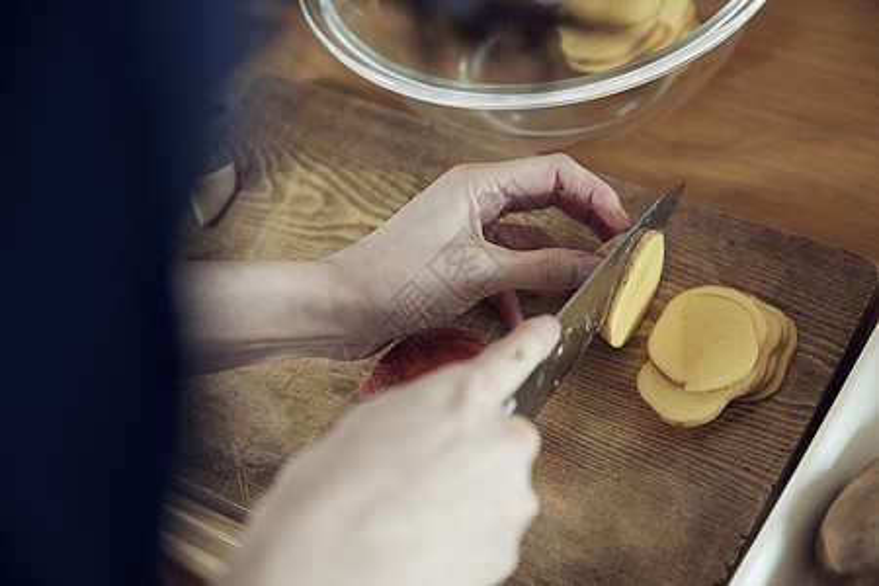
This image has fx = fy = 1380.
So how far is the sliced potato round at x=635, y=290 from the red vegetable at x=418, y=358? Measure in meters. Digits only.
0.145
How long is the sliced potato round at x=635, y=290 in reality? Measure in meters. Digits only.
0.076
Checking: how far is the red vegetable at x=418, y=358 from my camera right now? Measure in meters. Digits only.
0.887
